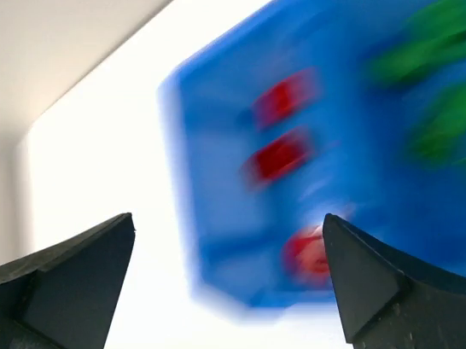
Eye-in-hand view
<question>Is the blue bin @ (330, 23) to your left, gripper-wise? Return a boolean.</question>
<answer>false</answer>
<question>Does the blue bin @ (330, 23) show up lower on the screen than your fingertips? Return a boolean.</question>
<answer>false</answer>
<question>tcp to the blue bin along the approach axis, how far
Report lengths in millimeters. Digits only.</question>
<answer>140</answer>
